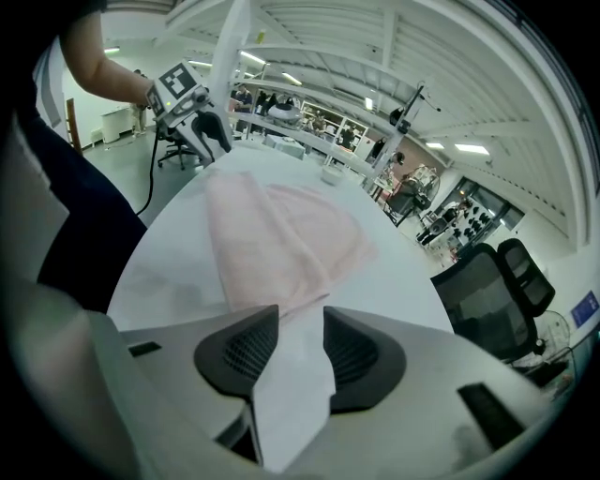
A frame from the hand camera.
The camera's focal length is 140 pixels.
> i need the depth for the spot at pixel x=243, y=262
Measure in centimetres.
19.6 centimetres.
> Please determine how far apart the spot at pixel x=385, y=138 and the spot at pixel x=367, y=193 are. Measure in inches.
I'd say 53.1 inches.
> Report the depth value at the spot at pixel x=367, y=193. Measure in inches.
Roughly 24.9 inches.
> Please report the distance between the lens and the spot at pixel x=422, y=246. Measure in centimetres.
Around 302.4 centimetres.
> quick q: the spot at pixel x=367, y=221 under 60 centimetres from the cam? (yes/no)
yes
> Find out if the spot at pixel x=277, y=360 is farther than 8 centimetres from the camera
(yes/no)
yes
